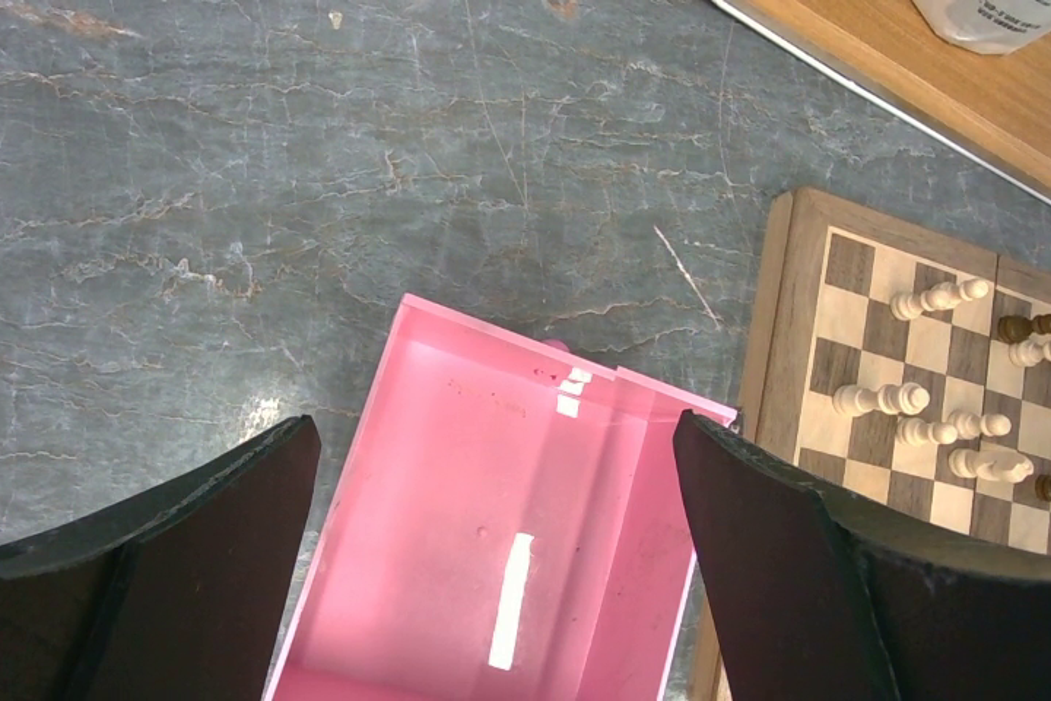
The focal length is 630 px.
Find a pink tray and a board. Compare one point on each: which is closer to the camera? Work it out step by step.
Pink tray: at (499, 573), depth ≈ 30.6 cm
Board: at (847, 256), depth ≈ 35.2 cm
Depths: 30.6 < 35.2
Answer: pink tray
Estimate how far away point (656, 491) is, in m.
0.30
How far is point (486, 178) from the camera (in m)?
0.33
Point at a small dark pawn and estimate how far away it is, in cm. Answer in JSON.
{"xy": [1015, 327], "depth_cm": 37.2}
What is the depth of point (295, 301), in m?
0.30
